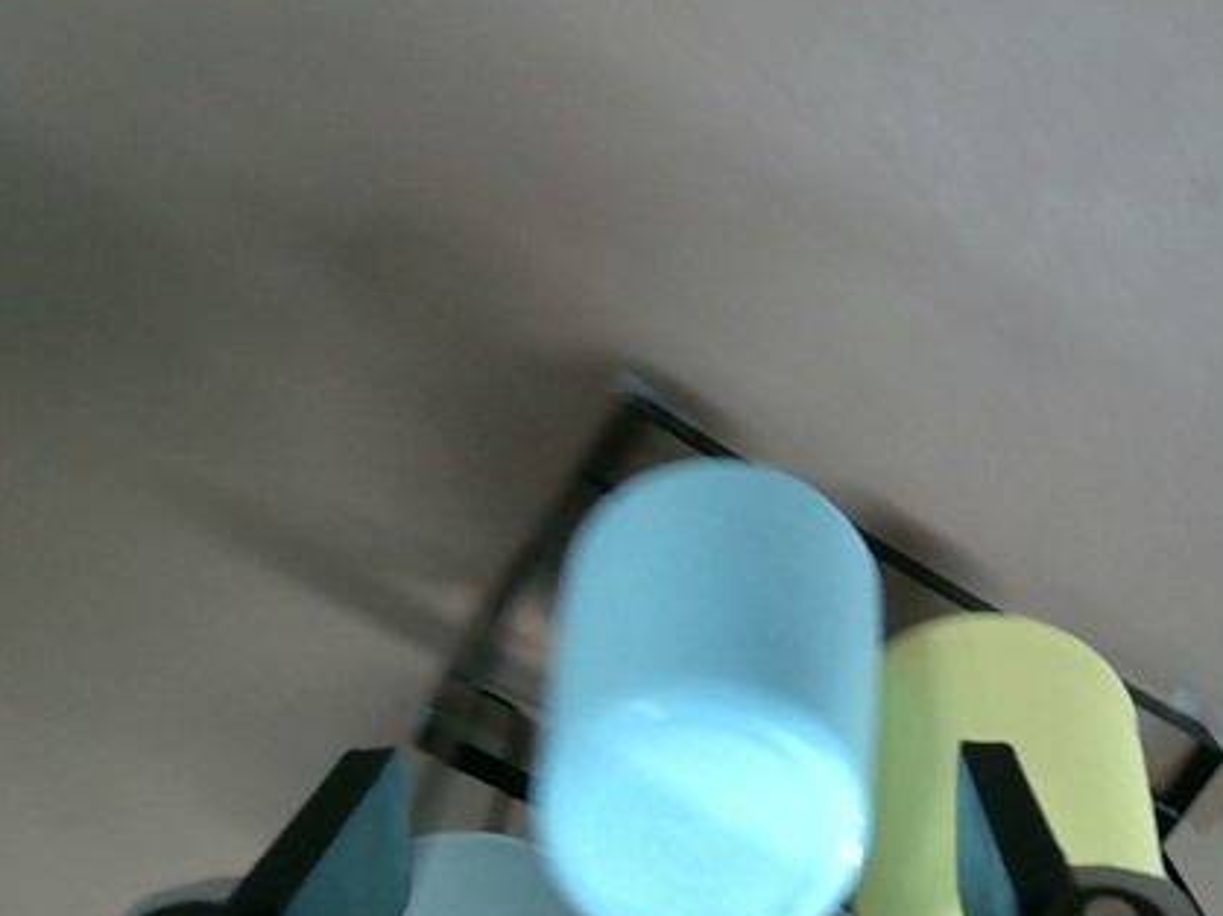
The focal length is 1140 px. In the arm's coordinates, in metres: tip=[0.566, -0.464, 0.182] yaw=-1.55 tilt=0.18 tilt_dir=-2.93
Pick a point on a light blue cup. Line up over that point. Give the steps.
Light blue cup: at (703, 712)
Where the gripper would land: (689, 658)
Gap right in the picture: about 0.003 m
Gap up in the picture: about -0.006 m
Picture right, in the arm's axes = (cos(yaw), sin(yaw)) = (cos(-1.55), sin(-1.55)) = (0.021, -1.000)
Picture up, in the arm's axes = (-sin(yaw), cos(yaw)) = (1.000, 0.021)
Move = gap right * picture right + gap up * picture up = 0.003 * (0.021, -1.000) + (-0.006) * (1.000, 0.021) = (-0.006, -0.003) m
New position = tip + move = (0.566, -0.464) + (-0.006, -0.003) = (0.560, -0.467) m
Distance to move = sqrt((-0.006)^2 + (-0.003)^2) = 0.007 m
Already lined up (within 0.02 m)? 0.007 < 0.02, so yes
